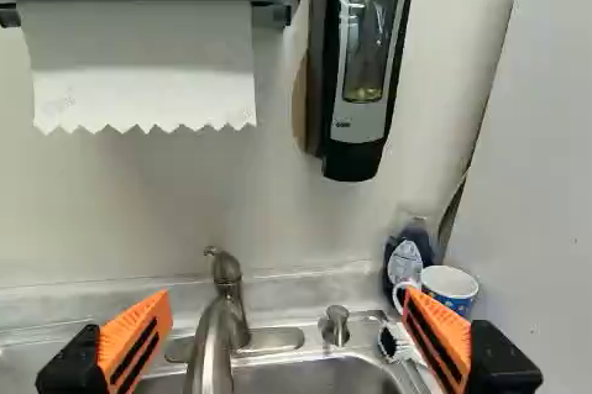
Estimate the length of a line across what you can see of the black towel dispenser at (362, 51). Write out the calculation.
True span ≈ 12.2 cm
Edge pixels: (309, 45), (400, 56)
Apparent span = √((400 − 309)² + (56 − 45)²) = 92 px
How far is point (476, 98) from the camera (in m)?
0.496
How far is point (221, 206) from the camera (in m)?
0.544
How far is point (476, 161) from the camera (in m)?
0.483
